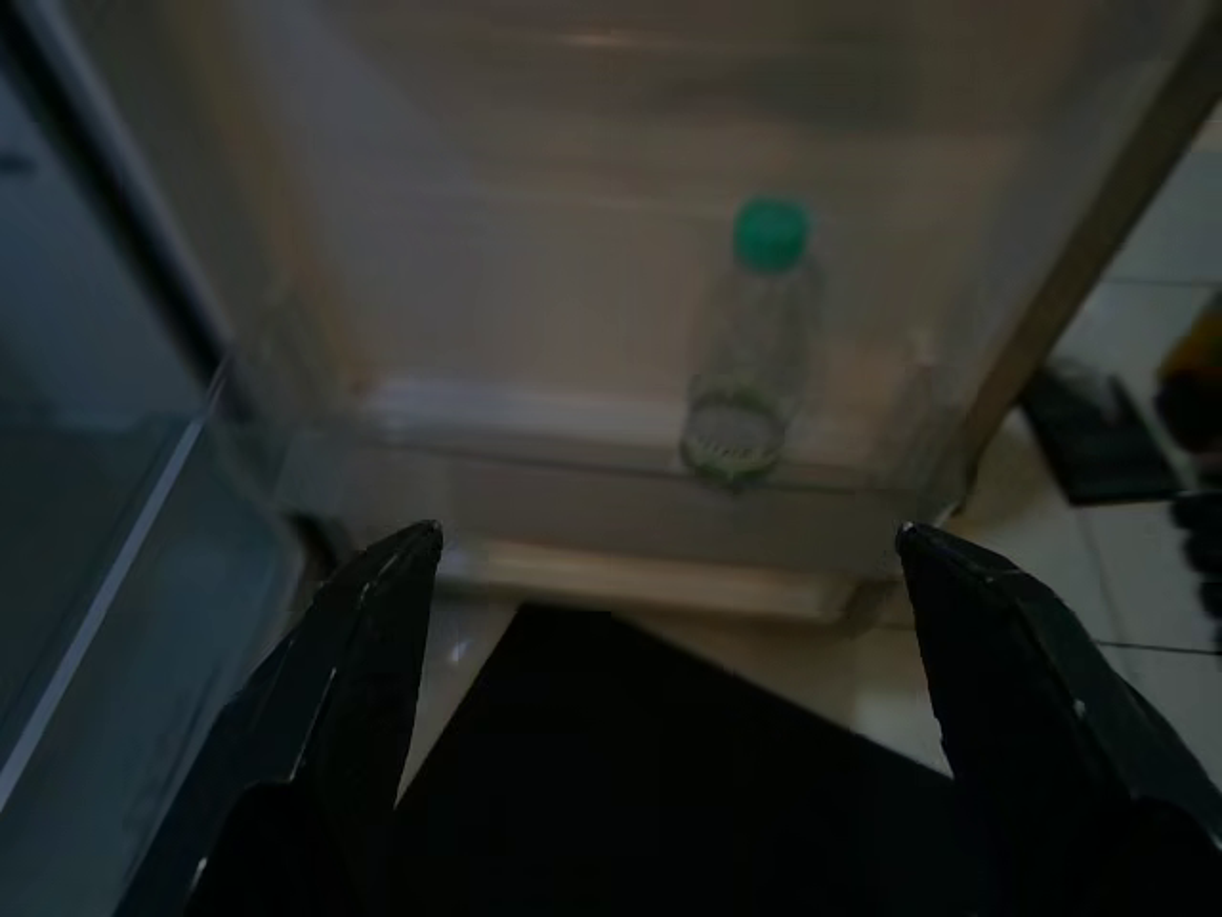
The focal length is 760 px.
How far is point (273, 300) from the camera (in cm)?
47.1
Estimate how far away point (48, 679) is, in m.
0.465
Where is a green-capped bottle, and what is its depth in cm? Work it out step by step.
Position in the image: (747, 346)
Endpoints: (703, 331), (809, 357)
Span in the image = sqrt((809 - 703)**2 + (357 - 331)**2) = 109 px
Physical span ~ 5.6 cm
Distance from the camera = focal length * physical span / span in the image = 760 * 5.6 / 109 = 39.0 cm
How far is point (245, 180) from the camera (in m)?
0.425
